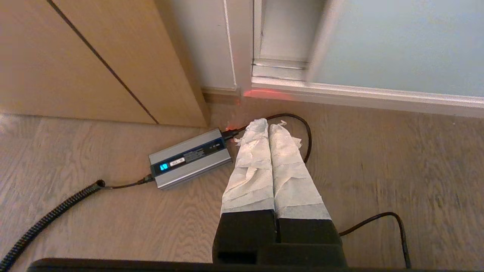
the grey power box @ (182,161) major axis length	22.2cm.
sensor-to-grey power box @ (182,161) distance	70.1cm.
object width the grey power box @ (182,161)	10.8cm.
